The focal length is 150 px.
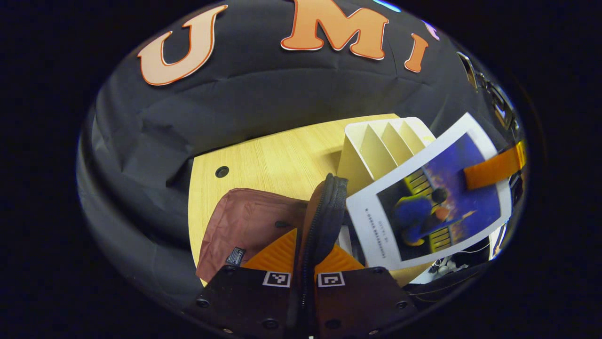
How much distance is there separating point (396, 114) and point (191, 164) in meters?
1.154

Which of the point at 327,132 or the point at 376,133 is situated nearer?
the point at 376,133

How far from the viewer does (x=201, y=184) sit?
1.512ft

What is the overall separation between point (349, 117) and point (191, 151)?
73.8cm

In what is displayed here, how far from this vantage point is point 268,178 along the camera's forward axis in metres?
0.479

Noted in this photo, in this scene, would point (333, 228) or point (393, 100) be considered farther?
point (393, 100)

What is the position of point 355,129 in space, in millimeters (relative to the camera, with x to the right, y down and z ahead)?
(149, -132, 367)

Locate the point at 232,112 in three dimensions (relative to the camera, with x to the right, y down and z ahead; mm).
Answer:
(-223, -225, 421)

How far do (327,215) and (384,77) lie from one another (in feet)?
2.234

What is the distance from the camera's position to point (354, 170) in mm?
360

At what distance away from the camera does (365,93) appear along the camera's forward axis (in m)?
0.532

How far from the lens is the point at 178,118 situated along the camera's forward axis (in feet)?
1.135

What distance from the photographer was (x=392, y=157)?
0.320 meters

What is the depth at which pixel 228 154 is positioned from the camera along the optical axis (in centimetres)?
54.9

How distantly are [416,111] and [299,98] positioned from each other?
71.8 centimetres

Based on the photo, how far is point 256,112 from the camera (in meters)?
0.463

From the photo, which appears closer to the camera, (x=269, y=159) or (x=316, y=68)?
(x=316, y=68)
